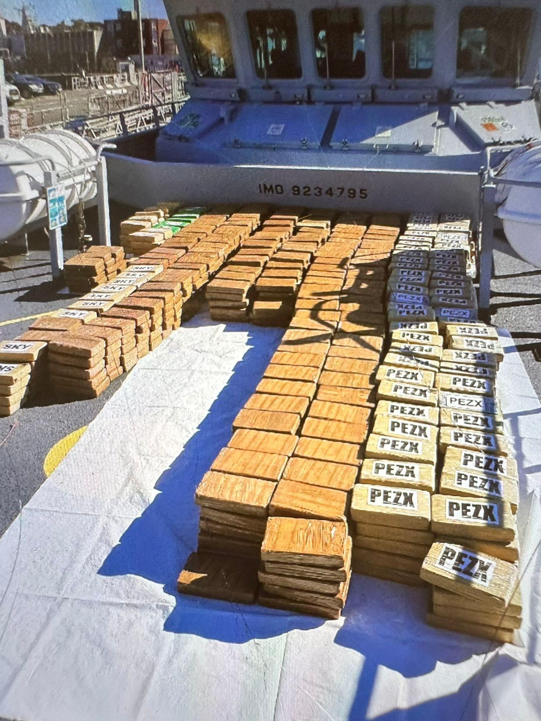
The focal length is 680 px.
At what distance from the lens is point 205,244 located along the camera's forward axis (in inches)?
469

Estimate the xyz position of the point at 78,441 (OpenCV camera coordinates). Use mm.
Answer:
(-2097, 887, 7455)

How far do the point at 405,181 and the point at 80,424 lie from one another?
828cm

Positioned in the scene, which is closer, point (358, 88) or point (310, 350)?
point (310, 350)

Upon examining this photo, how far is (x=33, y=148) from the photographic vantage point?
1228cm

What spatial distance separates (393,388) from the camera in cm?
703

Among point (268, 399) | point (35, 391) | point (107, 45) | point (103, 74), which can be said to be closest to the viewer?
point (268, 399)

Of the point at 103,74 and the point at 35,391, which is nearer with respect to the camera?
the point at 35,391

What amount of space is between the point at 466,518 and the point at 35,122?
90.8ft

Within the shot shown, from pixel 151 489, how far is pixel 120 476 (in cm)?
39

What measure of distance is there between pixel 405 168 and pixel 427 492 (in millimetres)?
10062

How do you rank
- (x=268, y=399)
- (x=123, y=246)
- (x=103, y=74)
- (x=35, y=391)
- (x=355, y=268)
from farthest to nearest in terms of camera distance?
1. (x=103, y=74)
2. (x=123, y=246)
3. (x=355, y=268)
4. (x=35, y=391)
5. (x=268, y=399)

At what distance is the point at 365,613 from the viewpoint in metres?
5.20

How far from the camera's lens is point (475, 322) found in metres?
8.73

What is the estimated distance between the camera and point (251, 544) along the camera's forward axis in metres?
5.64

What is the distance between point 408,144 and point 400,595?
35.7ft

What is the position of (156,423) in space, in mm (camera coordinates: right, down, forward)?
(-1312, 729, 7840)

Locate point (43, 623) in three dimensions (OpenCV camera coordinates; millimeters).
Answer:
(-1697, 1967, 5134)

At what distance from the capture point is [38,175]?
470 inches

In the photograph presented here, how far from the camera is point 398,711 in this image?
14.5 feet

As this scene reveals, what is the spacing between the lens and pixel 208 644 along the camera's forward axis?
493 cm

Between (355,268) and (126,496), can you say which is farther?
(355,268)

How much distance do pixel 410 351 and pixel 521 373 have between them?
7.00ft
